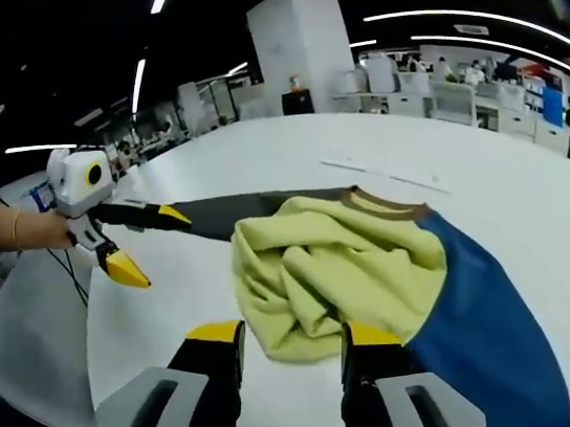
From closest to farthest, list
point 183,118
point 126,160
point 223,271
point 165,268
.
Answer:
point 223,271 → point 165,268 → point 126,160 → point 183,118

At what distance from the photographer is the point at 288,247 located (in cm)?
22.2

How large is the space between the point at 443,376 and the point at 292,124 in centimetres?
110.6

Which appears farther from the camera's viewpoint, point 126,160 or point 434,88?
point 126,160

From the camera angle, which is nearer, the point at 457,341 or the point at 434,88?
the point at 457,341

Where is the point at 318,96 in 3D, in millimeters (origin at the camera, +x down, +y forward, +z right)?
(-1525, 2591, 423)

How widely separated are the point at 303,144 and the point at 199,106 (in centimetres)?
551.4

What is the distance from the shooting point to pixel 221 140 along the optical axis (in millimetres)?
1140

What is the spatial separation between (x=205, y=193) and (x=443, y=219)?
481mm

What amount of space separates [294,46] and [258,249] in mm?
3077

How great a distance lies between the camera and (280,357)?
0.502 ft

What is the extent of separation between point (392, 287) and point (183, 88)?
6112 millimetres

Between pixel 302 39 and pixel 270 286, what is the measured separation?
9.948ft

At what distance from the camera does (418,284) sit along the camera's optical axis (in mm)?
170

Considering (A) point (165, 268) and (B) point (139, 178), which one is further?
(B) point (139, 178)

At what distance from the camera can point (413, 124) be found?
0.67m

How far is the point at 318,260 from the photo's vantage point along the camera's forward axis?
0.658ft

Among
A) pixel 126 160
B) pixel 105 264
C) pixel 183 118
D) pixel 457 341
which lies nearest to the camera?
pixel 457 341

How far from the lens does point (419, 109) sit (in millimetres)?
1702

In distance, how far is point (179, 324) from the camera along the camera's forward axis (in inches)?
7.86

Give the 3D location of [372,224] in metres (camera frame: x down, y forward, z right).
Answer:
(0.012, 0.232, 0.096)

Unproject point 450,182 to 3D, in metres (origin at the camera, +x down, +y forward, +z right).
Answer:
(-0.056, 0.307, 0.286)

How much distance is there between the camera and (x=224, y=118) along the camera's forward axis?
5.35 meters
